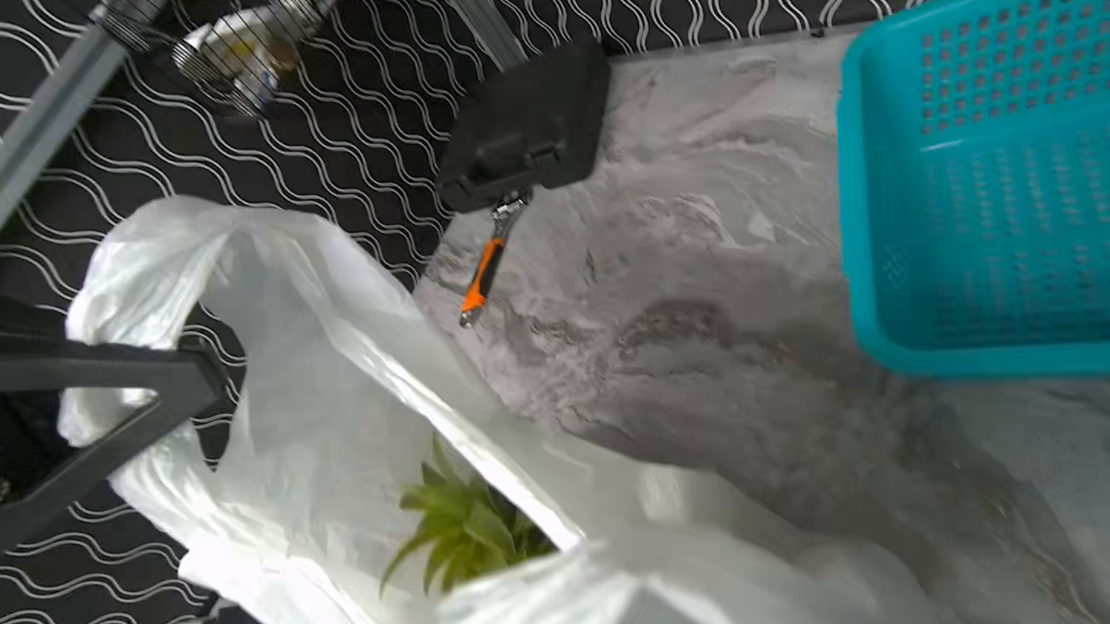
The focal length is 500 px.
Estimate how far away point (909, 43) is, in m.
0.364
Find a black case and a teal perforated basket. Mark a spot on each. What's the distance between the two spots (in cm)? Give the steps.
Black case: at (528, 125), depth ~ 65.3 cm
Teal perforated basket: at (1078, 113), depth ~ 37.9 cm
Offset in the image plane ~ 46.0 cm
Depth offset = 65.3 - 37.9 = 27.4 cm
Total distance = sqrt(offset in the image plane**2 + depth offset**2) = sqrt(46.0**2 + 27.4**2) = 53.5 cm
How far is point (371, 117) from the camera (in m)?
0.707
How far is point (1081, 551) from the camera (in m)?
0.286
